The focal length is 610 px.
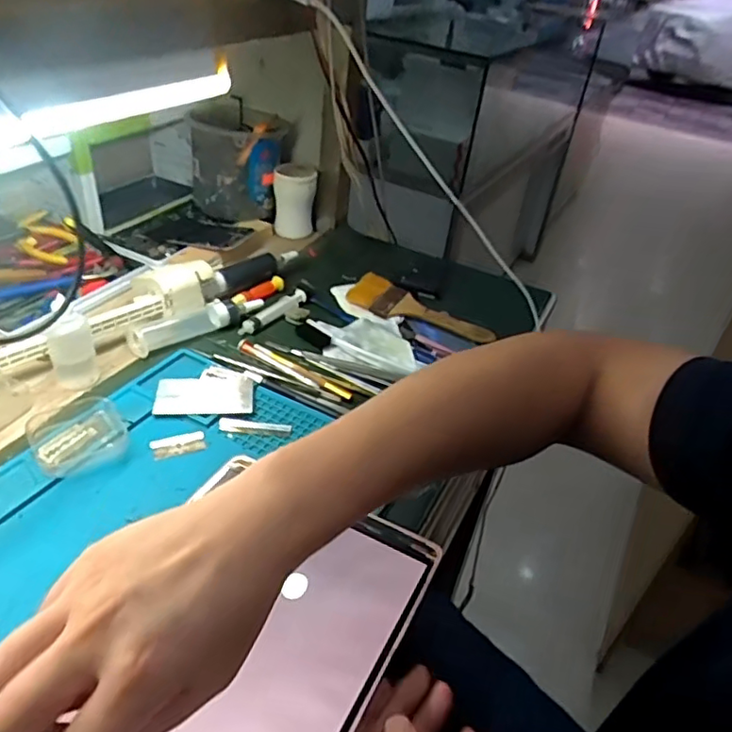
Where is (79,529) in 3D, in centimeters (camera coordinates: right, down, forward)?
(-19.0, 10.9, 40.4)

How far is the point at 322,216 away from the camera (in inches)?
31.59

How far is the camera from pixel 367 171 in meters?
0.73

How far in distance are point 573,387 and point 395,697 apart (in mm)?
207

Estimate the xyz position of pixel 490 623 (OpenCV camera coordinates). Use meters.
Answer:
(0.237, 0.493, 1.163)

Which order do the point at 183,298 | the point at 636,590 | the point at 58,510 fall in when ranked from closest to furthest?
1. the point at 58,510
2. the point at 183,298
3. the point at 636,590

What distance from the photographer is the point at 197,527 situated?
276 millimetres

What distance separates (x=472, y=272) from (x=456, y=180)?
69.9 cm

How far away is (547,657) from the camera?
1.16m

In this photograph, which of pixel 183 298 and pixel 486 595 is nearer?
pixel 183 298

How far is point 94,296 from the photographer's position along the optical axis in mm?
622

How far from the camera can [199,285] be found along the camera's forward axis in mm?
599

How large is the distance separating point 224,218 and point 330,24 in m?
0.30

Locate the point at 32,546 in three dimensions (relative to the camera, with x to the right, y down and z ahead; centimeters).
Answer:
(-21.2, 11.5, 38.8)

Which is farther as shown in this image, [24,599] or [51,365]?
[51,365]

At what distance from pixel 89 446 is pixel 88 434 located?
0.02 m

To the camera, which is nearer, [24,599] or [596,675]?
[24,599]

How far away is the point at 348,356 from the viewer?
58.5 centimetres

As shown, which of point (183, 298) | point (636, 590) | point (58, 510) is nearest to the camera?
point (58, 510)

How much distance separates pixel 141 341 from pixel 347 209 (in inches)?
13.57

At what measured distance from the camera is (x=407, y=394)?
0.34 m

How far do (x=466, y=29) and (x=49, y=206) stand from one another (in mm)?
1464

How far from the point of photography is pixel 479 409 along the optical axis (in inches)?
13.76
